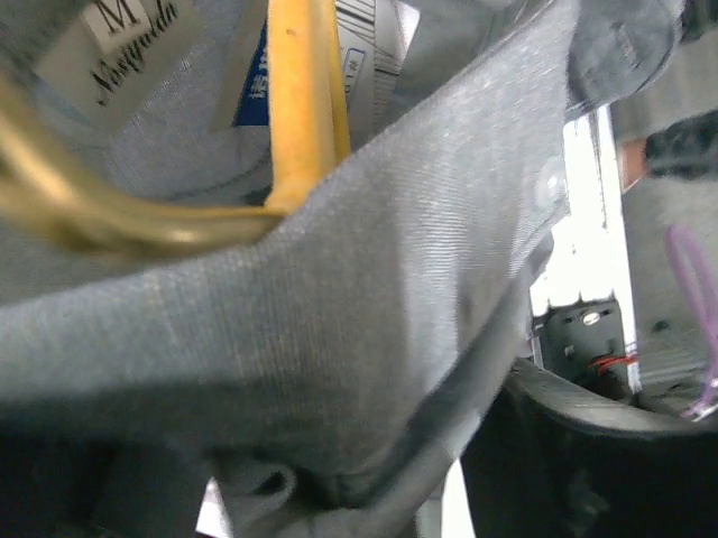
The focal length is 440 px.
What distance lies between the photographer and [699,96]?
1025 mm

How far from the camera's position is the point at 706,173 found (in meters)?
0.39

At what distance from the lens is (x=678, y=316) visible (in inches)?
47.46

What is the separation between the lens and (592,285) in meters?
0.42

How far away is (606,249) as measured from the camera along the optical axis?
1.350ft

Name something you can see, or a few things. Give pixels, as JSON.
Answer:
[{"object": "hanger", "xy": [301, 101]}]

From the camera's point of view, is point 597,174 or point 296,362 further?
point 597,174

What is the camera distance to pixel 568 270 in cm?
42.0

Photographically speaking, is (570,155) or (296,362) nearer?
(296,362)

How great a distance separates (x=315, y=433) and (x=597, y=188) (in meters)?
0.42

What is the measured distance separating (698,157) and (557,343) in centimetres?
20.9

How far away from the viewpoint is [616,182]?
39.7 centimetres

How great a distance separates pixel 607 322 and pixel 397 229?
428 mm

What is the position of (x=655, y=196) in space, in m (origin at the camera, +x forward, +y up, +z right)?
(1.127, 0.196, 0.773)

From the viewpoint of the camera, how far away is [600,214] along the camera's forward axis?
0.41m

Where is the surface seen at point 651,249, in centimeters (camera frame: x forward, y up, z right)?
(116.4, 6.1, 78.6)

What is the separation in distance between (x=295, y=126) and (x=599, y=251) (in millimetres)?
419
